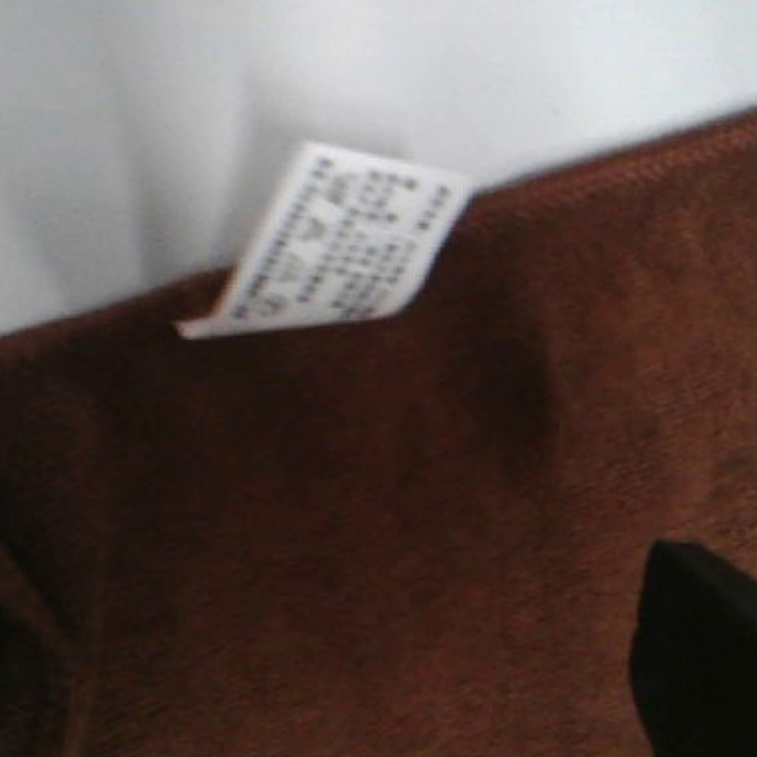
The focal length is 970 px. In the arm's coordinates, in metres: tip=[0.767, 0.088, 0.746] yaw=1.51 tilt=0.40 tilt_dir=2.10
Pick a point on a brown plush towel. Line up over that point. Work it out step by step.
Brown plush towel: pixel (311, 576)
Where the gripper would land: (283, 582)
Gap right in the image ≈ 0.004 m
Gap up in the image ≈ 0.000 m
Image right, in the arm's axes = (cos(yaw), sin(yaw)) = (cos(1.51), sin(1.51)) = (0.061, 0.998)
Image up, in the arm's axes = (-sin(yaw), cos(yaw)) = (-0.998, 0.061)
Move = gap right × image right + gap up × image up = 0.004 × (0.061, 0.998) + 0.000 × (-0.998, 0.061) = (0.000, 0.004) m
New position = tip + move = (0.767, 0.088) + (0.000, 0.004) = (0.767, 0.092) m
Length of the move = √(0.000² + 0.004²) = 0.004 m
Already lined up (within 0.02 m)? 0.004 < 0.02, so yes
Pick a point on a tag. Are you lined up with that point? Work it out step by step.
Tag: pixel (354, 226)
Where the gripper would land: (283, 582)
Gap right in the image ≈ 0.001 m
Gap up in the image ≈ 0.048 m
Image right, in the arm's axes = (cos(yaw), sin(yaw)) = (cos(1.51), sin(1.51)) = (0.061, 0.998)
Image up, in the arm's axes = (-sin(yaw), cos(yaw)) = (-0.998, 0.061)
Move = gap right × image right + gap up × image up = 0.001 × (0.061, 0.998) + 0.048 × (-0.998, 0.061) = (-0.048, 0.004) m
New position = tip + move = (0.767, 0.088) + (-0.048, 0.004) = (0.719, 0.092) m
Length of the move = √((-0.048)² + 0.004²) = 0.048 m
Lined up (within 0.02 m)? 0.048 ≥ 0.02, so no
